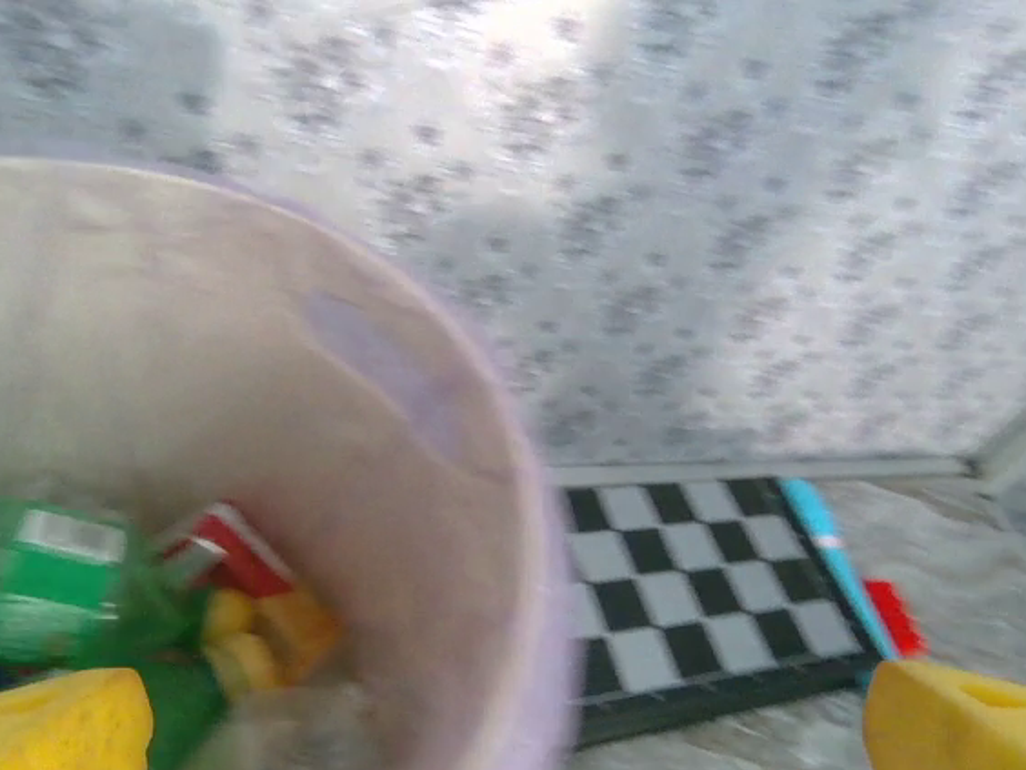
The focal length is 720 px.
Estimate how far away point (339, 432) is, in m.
0.307
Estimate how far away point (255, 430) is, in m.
0.329
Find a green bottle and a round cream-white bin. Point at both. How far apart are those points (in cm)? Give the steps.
Green bottle: at (13, 581), depth: about 25.1 cm
Round cream-white bin: at (150, 341), depth: about 30.3 cm
Offset in the image plane: about 9.5 cm
Depth offset = 30.3 - 25.1 = 5.2 cm
Straight-line distance = sqrt(offset in the image plane^2 + depth offset^2) = sqrt(9.5^2 + 5.2^2) = 10.8 cm
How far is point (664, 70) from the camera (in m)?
0.383
